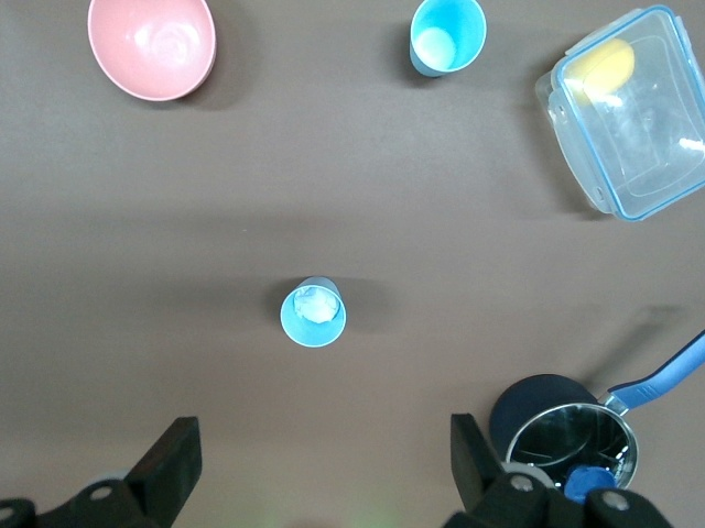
[INFO] depth reading for pixel (116, 59): 472 mm
[INFO] depth of pixel (171, 305): 576 mm
[INFO] proximity winner pixel (563, 158) vs pixel (18, 416): Pixel (563, 158)
[INFO] direct distance pixel (507, 230)–pixel (454, 99): 178 mm
